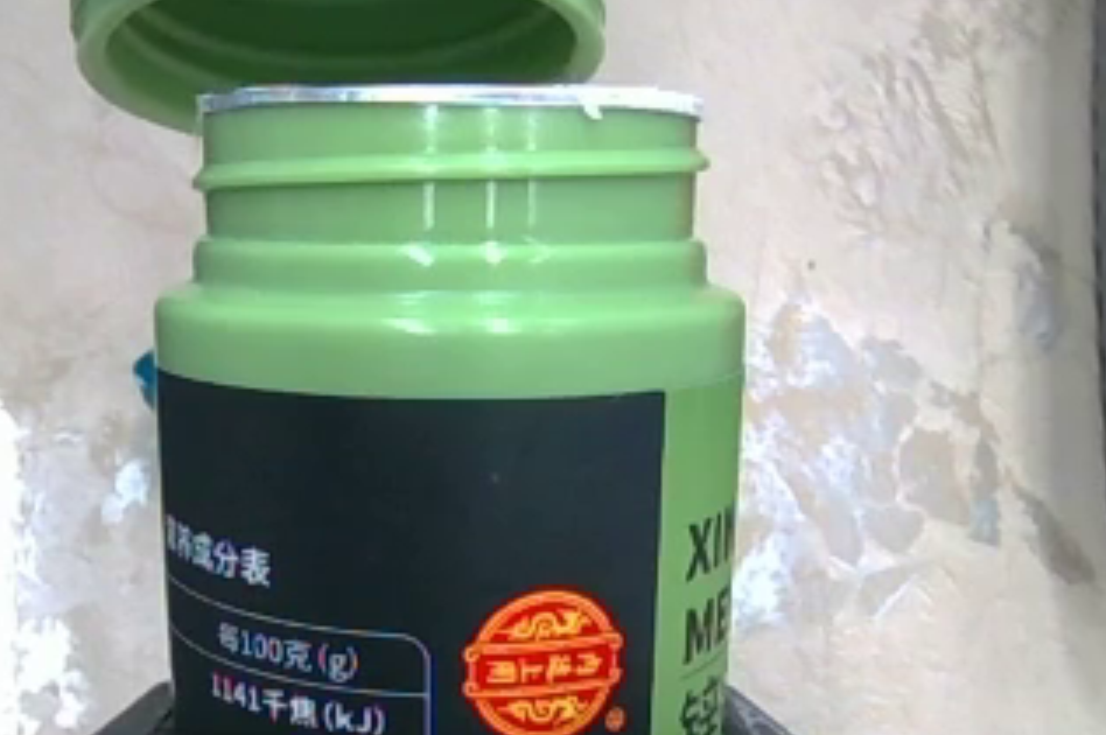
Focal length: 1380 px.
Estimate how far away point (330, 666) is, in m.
0.101
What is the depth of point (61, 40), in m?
0.413
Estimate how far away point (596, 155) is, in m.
0.096
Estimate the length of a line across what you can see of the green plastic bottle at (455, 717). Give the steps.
Actual size ≈ 4.4 cm
Edge pixels: (180, 717), (719, 717)
Apparent size = 719 − 180 = 539 px
